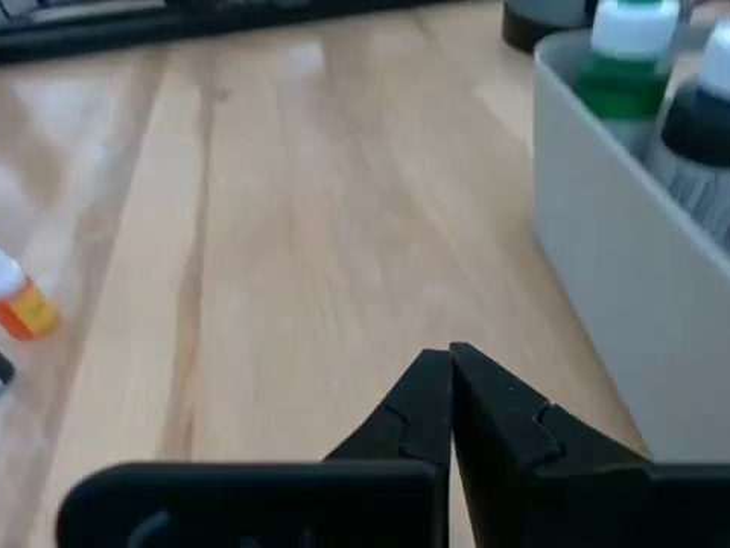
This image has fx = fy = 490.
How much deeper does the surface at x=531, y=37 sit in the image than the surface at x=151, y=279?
143 millimeters.
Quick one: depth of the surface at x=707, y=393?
110 millimeters.
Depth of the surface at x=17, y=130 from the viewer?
384 millimeters.
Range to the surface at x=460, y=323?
199 millimeters.
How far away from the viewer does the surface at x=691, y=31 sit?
192 millimeters.
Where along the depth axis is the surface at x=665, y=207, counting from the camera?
113 millimeters.
